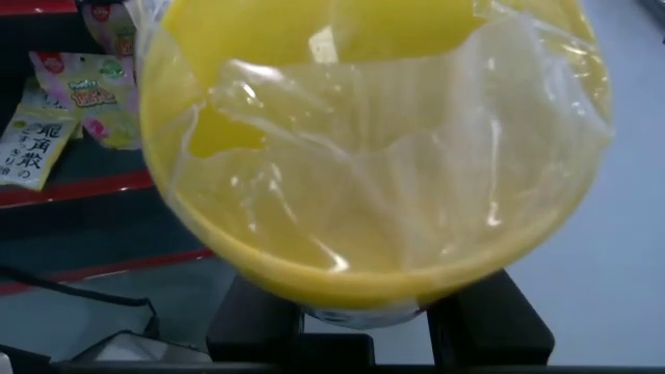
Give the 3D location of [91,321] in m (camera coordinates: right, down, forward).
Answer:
(-0.726, 0.401, 1.035)

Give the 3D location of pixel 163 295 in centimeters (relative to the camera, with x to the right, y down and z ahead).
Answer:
(-53.3, 33.9, 108.9)

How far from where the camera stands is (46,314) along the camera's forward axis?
1024 mm

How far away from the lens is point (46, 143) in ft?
2.281

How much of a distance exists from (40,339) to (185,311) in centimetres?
40.3

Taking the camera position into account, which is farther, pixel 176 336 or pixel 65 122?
pixel 176 336

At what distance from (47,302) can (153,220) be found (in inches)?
15.41

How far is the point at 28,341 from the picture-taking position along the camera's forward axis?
99.1cm

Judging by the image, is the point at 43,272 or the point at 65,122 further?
the point at 43,272

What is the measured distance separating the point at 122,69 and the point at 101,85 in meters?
0.054

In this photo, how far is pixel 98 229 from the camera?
1048mm

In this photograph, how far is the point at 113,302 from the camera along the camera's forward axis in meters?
1.062

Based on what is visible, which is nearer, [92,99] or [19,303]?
[92,99]

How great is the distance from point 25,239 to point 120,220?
0.259 metres

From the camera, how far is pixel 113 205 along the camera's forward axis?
106.1 cm

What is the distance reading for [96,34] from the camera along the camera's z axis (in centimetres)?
68.4

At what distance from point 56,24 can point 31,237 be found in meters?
0.664

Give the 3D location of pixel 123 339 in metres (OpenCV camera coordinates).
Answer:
(-0.500, 0.360, 0.821)

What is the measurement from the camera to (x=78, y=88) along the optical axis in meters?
0.617

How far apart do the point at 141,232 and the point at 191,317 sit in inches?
12.20

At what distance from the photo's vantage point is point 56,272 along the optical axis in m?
0.993
